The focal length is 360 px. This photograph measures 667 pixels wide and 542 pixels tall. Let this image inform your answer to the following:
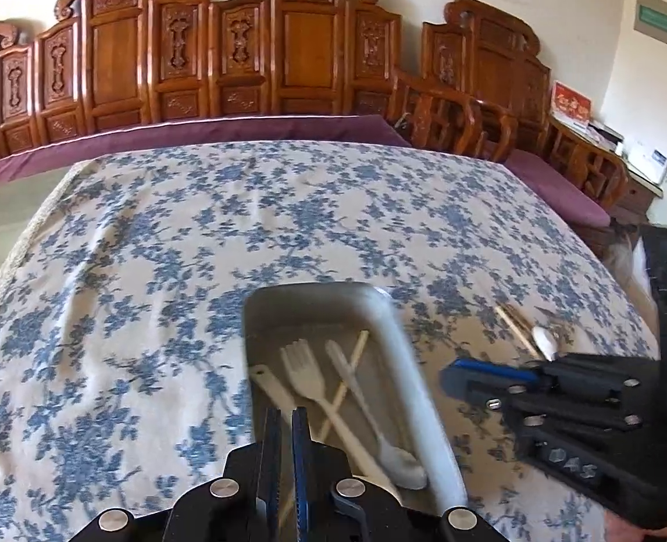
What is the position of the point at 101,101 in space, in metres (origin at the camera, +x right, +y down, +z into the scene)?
(-0.825, -0.684, 1.029)

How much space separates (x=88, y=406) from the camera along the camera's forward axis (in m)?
0.225

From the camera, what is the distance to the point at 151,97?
1084 mm

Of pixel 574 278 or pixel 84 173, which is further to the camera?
pixel 84 173

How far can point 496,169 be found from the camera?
79.6 centimetres

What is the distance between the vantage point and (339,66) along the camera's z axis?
1.199 m

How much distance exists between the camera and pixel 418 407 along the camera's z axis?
0.782 feet

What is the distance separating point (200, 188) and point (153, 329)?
28.0cm

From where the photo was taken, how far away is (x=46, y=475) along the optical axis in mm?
172

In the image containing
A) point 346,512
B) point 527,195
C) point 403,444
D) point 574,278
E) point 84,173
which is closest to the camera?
point 346,512

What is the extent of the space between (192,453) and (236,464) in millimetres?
173

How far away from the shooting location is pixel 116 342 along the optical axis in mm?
280

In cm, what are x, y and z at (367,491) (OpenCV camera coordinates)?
(1.0, 5.1, 7.2)

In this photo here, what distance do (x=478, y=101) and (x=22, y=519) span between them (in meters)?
1.239

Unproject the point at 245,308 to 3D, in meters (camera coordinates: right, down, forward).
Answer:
(-0.068, 0.028, 0.269)

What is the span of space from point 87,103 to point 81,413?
1.313 metres

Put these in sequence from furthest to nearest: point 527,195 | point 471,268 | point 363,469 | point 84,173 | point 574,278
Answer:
point 527,195 → point 84,173 → point 574,278 → point 471,268 → point 363,469

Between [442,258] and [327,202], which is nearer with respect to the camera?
[442,258]

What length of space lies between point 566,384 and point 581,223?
1.168 meters

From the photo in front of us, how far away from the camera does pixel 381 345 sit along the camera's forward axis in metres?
0.315

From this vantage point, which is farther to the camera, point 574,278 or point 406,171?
point 406,171

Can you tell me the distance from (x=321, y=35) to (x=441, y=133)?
59.6 centimetres

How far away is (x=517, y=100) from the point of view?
1375 millimetres
